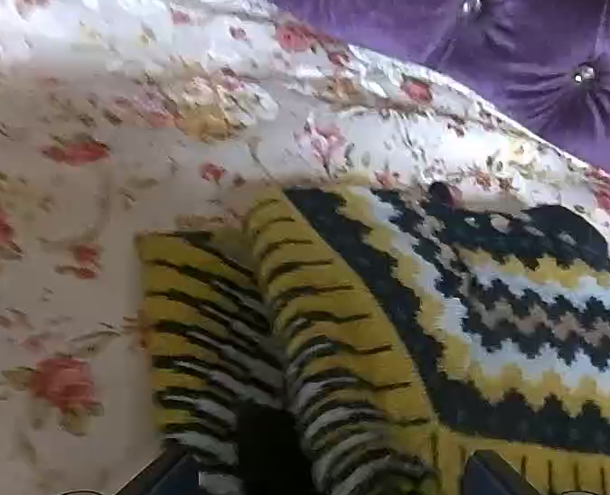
Give the depth of point x=587, y=139 relative to the camera.

~0.451 m

From where the camera sits, does point x=170, y=377 lie nearer than point x=286, y=34?

yes

Give me the depth of point x=65, y=259.

~0.223 m

From where the camera stands, is point x=356, y=140 or point x=16, y=382 closer?

point x=16, y=382

Check whether the distance from the camera to point x=440, y=190 exceeds 0.61 m.

no

